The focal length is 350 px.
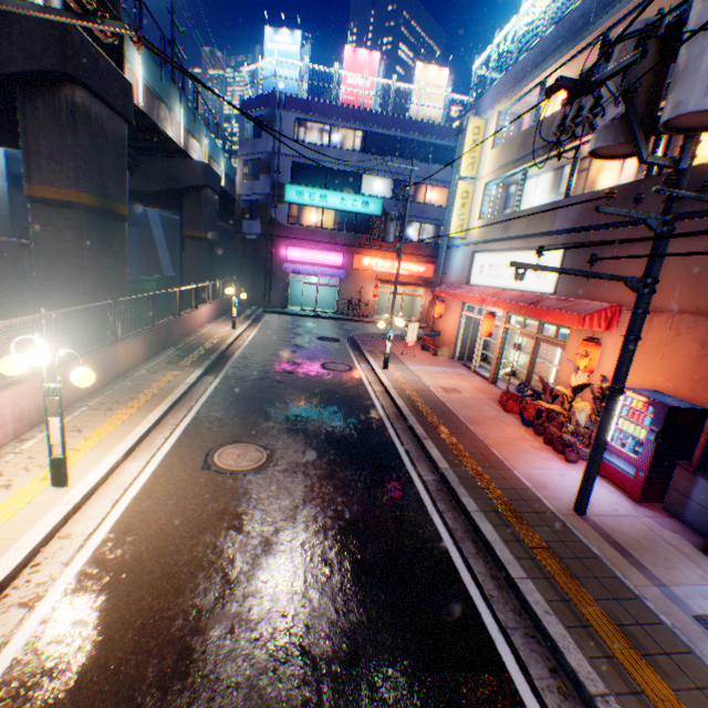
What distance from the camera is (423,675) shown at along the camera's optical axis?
372 cm

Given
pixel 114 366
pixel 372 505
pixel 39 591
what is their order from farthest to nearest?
pixel 114 366 → pixel 372 505 → pixel 39 591

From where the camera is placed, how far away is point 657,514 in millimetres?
6750

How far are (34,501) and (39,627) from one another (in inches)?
82.9

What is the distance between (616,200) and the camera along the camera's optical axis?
9.11 meters

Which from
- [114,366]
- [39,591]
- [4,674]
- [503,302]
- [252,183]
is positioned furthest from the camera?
[252,183]

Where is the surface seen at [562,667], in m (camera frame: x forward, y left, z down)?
(3.90, -2.30, 3.46)

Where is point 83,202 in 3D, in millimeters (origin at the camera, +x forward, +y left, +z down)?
(10531, 8047, -4492)

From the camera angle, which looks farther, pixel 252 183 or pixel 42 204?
pixel 252 183

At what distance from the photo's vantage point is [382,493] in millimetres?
6707

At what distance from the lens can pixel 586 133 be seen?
491cm

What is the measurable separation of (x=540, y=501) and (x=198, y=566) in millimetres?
5946

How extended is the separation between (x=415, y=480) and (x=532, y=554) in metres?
2.46

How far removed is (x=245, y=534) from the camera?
5.31 m

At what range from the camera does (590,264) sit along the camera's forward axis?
17.7ft

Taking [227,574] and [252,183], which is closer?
[227,574]

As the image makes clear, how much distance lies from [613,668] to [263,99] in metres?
33.4

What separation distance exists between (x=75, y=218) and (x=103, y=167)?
2.07 metres

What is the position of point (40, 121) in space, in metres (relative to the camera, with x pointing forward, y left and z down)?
(9.75, 8.64, -6.41)

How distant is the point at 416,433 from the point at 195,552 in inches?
225

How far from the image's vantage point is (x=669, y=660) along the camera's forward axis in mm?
3971

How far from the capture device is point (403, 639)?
405cm

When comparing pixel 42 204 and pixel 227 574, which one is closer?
pixel 227 574
